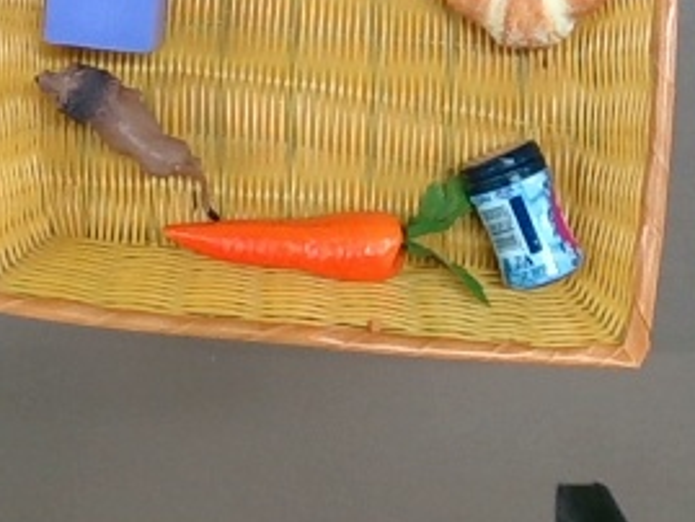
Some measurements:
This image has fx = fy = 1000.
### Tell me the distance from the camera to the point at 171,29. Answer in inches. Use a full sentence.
In camera coordinates, the point at 171,29 has a depth of 23.3 inches.

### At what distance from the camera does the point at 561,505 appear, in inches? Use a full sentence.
The point at 561,505 sits 5.9 inches from the camera.

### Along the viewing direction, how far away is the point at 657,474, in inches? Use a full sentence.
Measured from the camera, the point at 657,474 is 25.4 inches away.

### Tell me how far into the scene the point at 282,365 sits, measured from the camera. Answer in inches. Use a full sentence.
The image puts the point at 282,365 at a depth of 24.9 inches.

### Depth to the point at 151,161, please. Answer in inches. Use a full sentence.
The image puts the point at 151,161 at a depth of 22.1 inches.

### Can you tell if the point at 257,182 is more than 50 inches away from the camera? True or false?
False.

